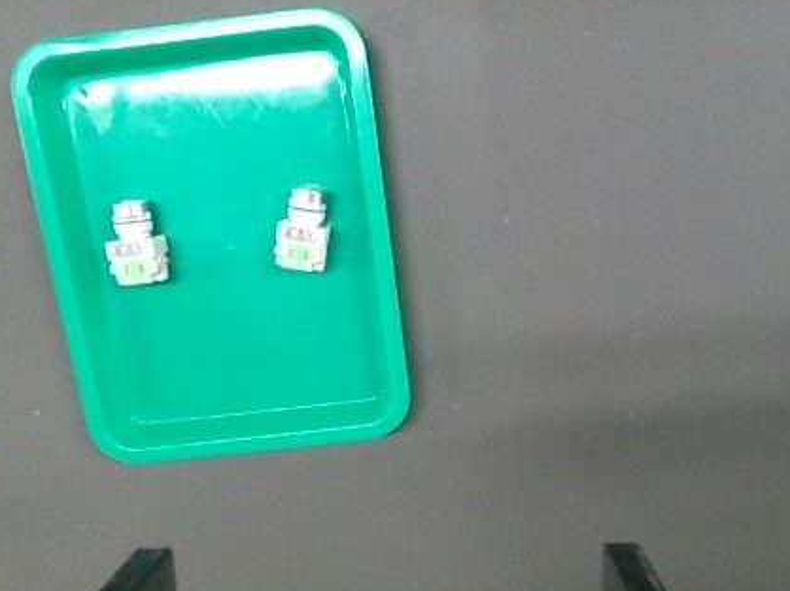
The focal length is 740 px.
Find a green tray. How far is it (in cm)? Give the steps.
Pixel: (237, 355)
Edge pixels: (183, 25), (237, 452)
Span in pixels = √((237 - 183)² + (452 - 25)²) = 430 px
True span ≈ 32.9 cm
Distance from the camera = focal length × true span / span in pixels = 740 × 32.9 / 430 = 56.6 cm
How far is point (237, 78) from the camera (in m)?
0.558
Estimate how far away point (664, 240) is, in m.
0.586
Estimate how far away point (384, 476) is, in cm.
63.1
